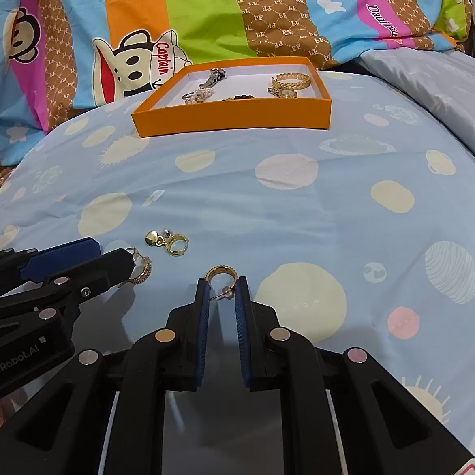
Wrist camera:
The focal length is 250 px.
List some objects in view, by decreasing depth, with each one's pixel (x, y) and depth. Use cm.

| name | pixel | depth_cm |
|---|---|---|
| gold bracelet | [304, 80] | 30.4 |
| orange box | [242, 99] | 21.1 |
| gold ring | [227, 292] | 13.0 |

